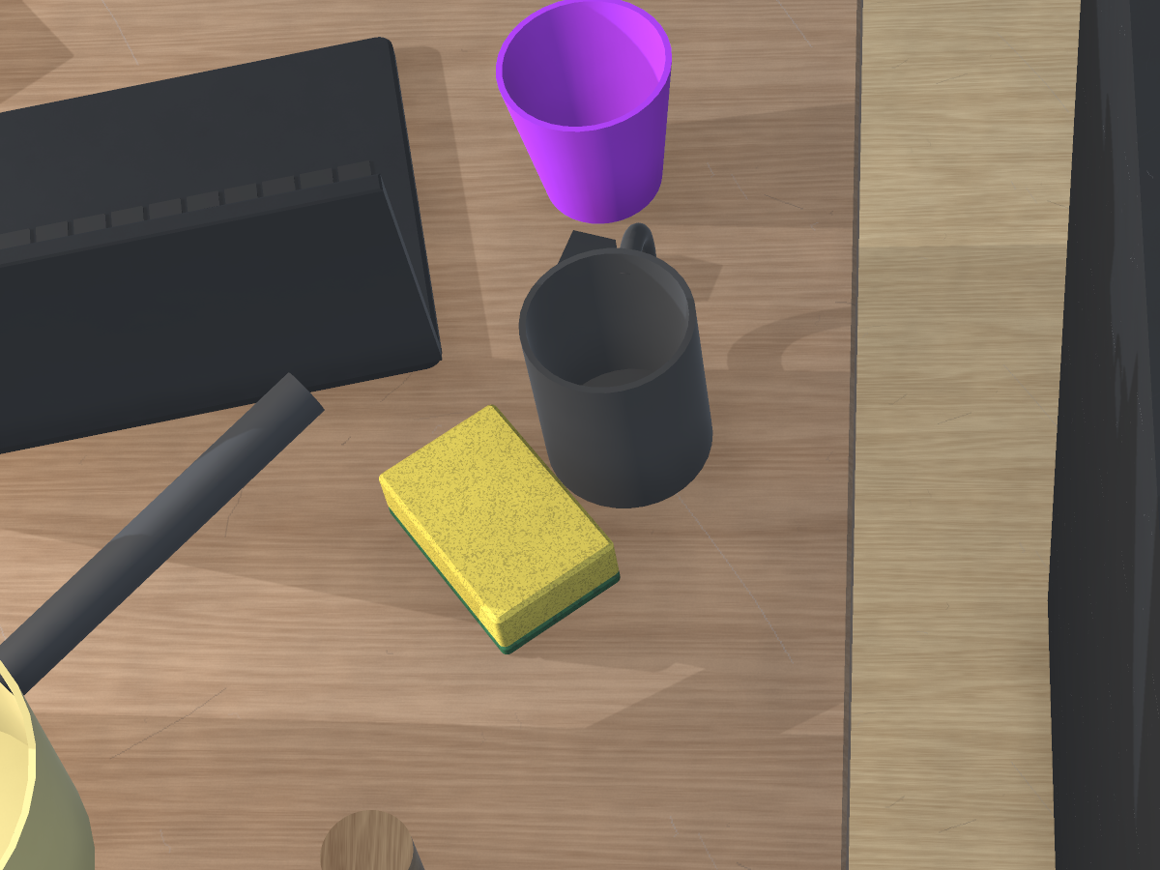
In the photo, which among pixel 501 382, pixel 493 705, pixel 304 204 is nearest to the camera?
pixel 304 204

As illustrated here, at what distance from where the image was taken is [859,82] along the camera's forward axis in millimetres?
1317

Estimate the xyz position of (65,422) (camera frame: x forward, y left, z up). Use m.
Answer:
(1.226, 0.239, 0.006)

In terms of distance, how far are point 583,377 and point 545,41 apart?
16.6 centimetres

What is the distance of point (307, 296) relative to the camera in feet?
3.753

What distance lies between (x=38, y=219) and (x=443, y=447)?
0.876ft

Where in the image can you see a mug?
(612,344)

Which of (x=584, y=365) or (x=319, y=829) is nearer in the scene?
(x=319, y=829)

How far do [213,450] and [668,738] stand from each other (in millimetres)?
227

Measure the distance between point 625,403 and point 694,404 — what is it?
47 mm

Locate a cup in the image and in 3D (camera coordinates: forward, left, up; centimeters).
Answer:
(591, 86), at (128.6, -0.5, 16.9)

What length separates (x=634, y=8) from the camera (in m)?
1.241

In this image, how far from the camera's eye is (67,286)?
3.584ft

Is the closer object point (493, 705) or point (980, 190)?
point (493, 705)

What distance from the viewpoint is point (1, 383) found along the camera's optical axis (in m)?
1.171

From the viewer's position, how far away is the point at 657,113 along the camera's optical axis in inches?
48.19

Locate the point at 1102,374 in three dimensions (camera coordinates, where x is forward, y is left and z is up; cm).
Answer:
(135.7, -26.8, 3.1)

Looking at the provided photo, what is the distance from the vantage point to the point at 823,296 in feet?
4.072

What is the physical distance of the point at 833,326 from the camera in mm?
1231
